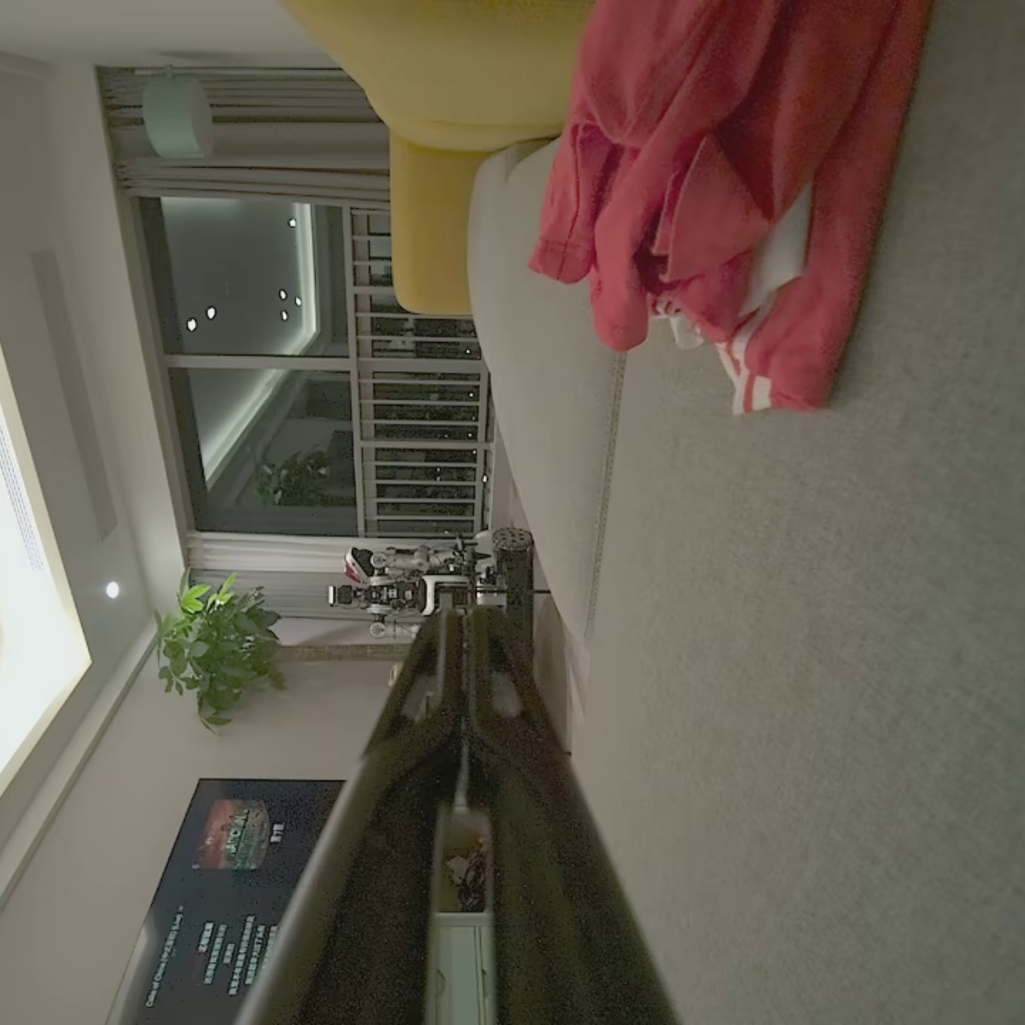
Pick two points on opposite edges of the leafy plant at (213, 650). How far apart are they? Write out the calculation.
Actual span: about 68.4 cm
Edges: (165, 683), (272, 611)
Span in the image = sqrt((272 - 165)^2 + (683 - 611)^2) = 129 px
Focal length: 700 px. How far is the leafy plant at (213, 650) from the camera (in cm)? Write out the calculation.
Distance = focal length * actual span / span in the image = 700 * 68.4 / 129 = 371.2 cm
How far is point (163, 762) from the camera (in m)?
3.480
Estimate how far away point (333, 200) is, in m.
3.573
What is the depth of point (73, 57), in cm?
295.5
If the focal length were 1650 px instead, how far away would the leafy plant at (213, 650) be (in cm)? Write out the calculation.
Distance = focal length * actual span / span in the image = 1650 * 68.4 / 129 = 874.9 cm
